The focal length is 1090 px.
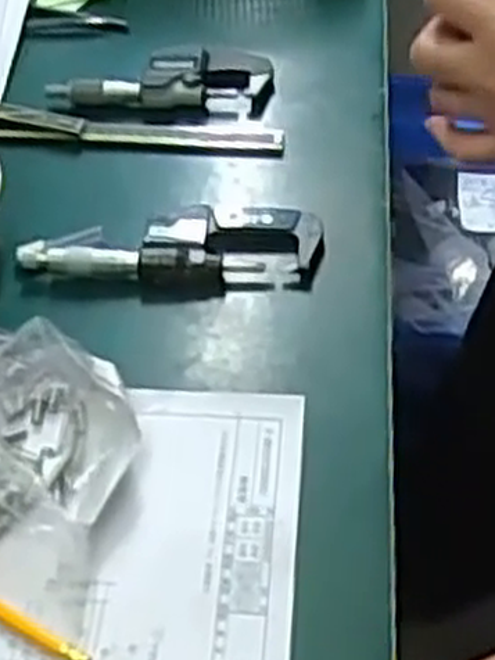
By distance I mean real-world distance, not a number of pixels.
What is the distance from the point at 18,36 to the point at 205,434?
367 mm

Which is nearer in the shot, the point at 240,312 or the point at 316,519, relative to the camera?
the point at 316,519

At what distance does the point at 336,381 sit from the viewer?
0.624 m

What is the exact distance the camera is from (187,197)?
71.4 centimetres

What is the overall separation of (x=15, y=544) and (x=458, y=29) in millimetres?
332

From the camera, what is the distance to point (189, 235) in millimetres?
665

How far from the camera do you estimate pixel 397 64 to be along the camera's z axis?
1.722m

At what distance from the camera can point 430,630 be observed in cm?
110.8

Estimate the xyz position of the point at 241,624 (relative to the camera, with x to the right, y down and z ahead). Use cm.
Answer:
(-0.2, 13.8, 54.1)

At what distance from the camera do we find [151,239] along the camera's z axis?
65.7cm

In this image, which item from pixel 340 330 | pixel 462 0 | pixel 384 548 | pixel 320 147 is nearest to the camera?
pixel 462 0

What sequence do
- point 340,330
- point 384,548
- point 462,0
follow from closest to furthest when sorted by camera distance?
point 462,0
point 384,548
point 340,330

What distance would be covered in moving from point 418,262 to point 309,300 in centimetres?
40.5

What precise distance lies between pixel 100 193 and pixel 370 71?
222mm

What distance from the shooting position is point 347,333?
25.39 inches

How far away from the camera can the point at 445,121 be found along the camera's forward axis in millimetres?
516

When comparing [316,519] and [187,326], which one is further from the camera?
[187,326]

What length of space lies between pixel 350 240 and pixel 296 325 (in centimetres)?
7.2

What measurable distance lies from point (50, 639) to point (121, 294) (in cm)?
20.6

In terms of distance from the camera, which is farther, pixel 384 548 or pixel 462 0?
pixel 384 548

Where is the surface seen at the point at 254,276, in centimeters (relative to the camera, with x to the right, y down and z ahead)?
(0.4, -3.3, 66.4)

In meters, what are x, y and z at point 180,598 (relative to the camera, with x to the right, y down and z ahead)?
(-0.032, 0.128, 0.551)

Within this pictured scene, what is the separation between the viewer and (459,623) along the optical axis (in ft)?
3.677
